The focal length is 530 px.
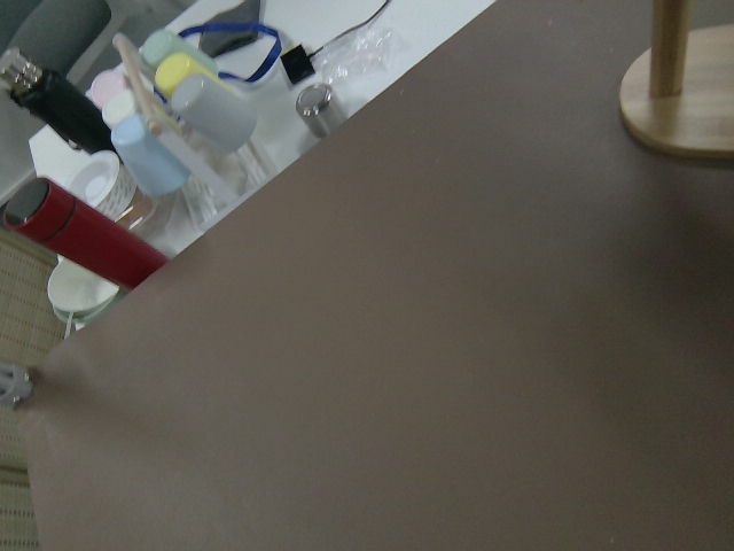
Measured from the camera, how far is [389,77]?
24.99 inches

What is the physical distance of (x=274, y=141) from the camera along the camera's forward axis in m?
0.67

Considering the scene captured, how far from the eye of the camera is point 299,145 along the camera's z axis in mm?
646
